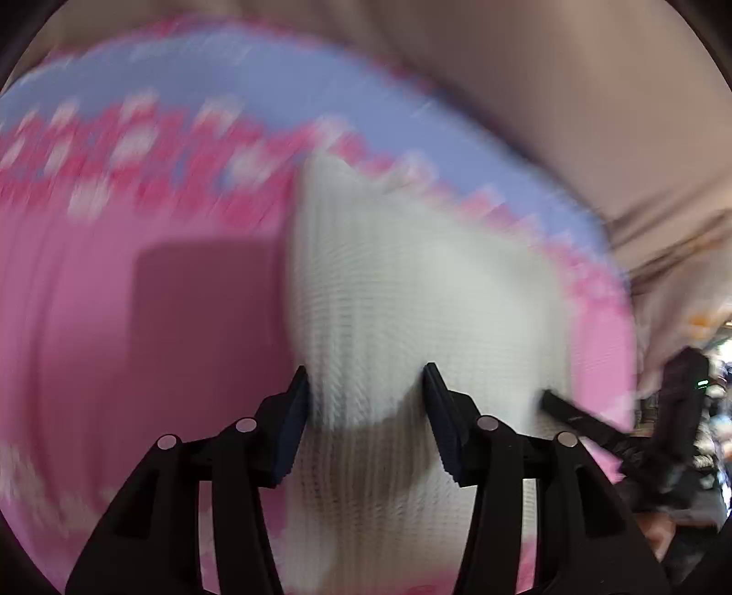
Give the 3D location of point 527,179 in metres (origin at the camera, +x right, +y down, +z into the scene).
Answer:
(0.240, -0.181, 0.347)

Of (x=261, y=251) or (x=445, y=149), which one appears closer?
(x=261, y=251)

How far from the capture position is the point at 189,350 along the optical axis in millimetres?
120

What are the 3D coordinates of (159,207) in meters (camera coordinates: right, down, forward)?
(-0.126, -0.056, 0.129)

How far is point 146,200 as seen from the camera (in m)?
0.125

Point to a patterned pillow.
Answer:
(686, 311)

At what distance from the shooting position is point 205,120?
0.508 ft

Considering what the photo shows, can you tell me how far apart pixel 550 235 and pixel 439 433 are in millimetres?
365

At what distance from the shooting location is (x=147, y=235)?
0.400 ft

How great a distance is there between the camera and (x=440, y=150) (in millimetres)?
266

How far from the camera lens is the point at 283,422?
3.03 inches

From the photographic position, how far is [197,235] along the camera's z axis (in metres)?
0.137

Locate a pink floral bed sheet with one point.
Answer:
(92, 321)

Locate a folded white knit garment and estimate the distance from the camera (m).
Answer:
(412,293), 0.140 m

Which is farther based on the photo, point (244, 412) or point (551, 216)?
point (551, 216)

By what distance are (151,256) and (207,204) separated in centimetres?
4.7

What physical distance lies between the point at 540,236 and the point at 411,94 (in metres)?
0.250

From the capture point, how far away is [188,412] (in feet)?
0.363

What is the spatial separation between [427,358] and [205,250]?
5.18 inches

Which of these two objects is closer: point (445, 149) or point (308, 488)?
point (308, 488)
